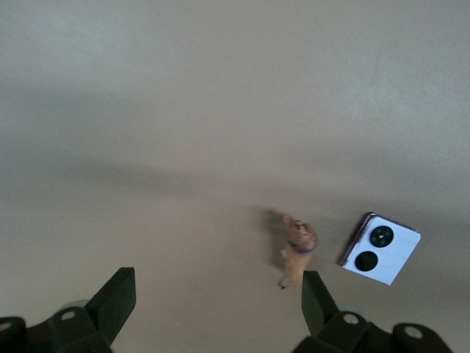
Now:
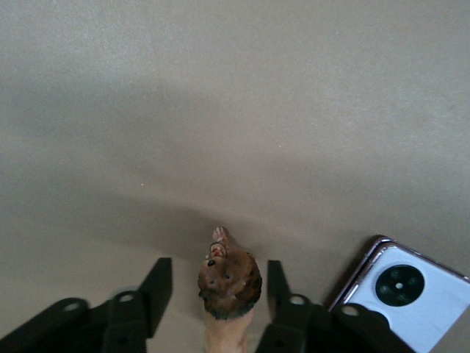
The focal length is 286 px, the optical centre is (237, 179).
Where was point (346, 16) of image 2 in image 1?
[346, 107]
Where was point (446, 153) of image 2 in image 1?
[400, 168]
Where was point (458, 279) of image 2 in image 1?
[412, 231]
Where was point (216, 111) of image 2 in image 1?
[283, 156]
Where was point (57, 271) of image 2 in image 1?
[196, 246]
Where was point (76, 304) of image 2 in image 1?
on the gripper
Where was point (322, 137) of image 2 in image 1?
[338, 165]
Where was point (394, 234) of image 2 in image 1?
[377, 210]
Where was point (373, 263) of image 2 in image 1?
[367, 226]
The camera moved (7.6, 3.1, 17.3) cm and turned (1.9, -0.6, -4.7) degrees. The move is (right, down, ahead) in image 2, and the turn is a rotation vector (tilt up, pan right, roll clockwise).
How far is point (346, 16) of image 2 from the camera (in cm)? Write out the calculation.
In image 1: (346, 107)
Lens distortion: small
Corrected for the turn = (346, 107) rotated by (-1.9, 0.6, 4.7) degrees = (354, 126)
Parallax in y = 126 - 16 = 110 px
Pixels from centre = 126 - 179 = -53 px
Depth = (focal length * move down - pixels from centre * move ahead) / parallax = (286 * 3.1 - (-53) * 17.3) / 110 = (886.6 - (-916.9)) / 110 = 1803.5 / 110 = 16.4 cm
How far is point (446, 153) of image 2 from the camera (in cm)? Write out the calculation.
In image 1: (400, 168)
Lens distortion: small
Corrected for the turn = (400, 168) rotated by (-1.9, 0.6, 4.7) degrees = (404, 191)
Parallax in x = 404 - 446 = -42 px
Pixels from centre = 404 - 237 = 167 px
Depth = (focal length * move right - pixels from centre * move ahead) / parallax = (286 * 7.6 - 167 * 17.3) / (-42) = (2173.6 - 2889.1) / (-42) = -715.5 / (-42) = 17.0 cm
